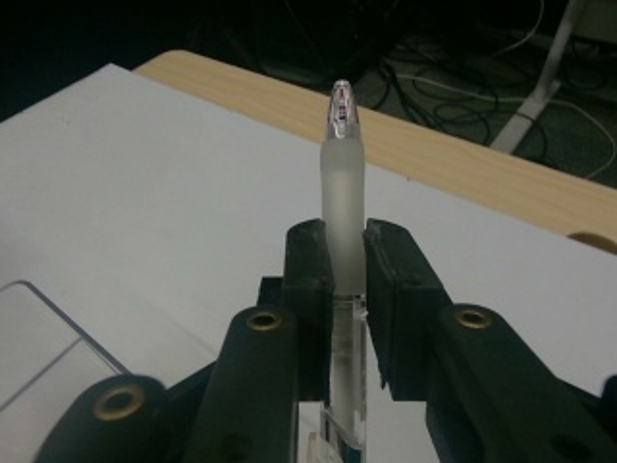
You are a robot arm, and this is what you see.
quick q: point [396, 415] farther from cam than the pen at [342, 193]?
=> yes
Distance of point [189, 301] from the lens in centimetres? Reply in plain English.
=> About 27.8 cm.
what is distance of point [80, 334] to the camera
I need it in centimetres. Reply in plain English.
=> Its depth is about 26.7 cm.
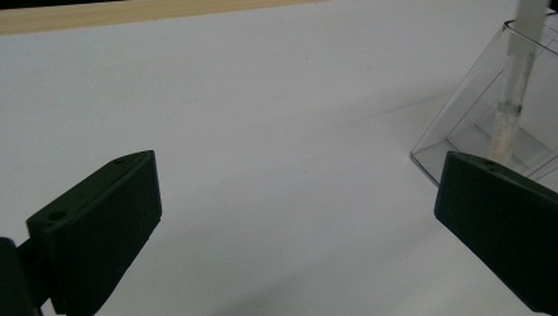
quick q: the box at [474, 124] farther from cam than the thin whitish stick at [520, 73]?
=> yes
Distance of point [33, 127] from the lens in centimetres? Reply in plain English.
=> About 18.5 cm.
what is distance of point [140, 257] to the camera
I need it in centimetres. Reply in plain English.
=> Its depth is about 14.4 cm.
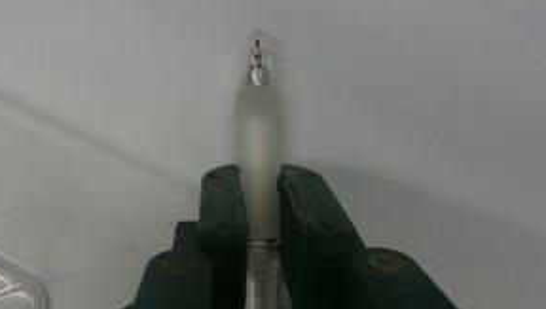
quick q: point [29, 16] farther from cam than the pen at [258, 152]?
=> yes
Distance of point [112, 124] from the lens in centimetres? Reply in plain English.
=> About 11.3 cm.
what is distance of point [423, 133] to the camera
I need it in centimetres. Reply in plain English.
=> Its depth is about 11.2 cm.
